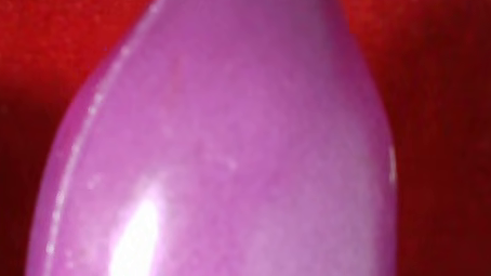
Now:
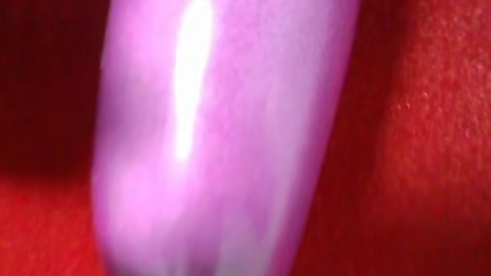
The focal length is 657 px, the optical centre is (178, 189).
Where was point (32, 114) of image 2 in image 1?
[4, 250]
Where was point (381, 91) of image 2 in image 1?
hidden
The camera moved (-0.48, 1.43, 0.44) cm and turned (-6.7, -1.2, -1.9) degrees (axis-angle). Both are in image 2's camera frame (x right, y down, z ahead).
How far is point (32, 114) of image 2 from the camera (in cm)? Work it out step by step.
Same point in image 1: (4, 250)
Lens distortion: small
Corrected for the turn = (4, 250) rotated by (6.7, 1.2, 1.9) degrees = (19, 167)
Parallax in y = 167 − 114 = 53 px
Pixels from centre = 167 − 189 = -22 px
Depth = (focal length × move down − pixels from centre × move ahead) ÷ parallax = (657 × 1.43 − (-22) × 0.44) ÷ 53 = (939.51 − (-9.68)) ÷ 53 = 949.19 ÷ 53 = 17.9 cm
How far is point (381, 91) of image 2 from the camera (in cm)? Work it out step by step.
Same point in image 1: hidden, so can't triangulate
Depth ≈ 16.7 cm
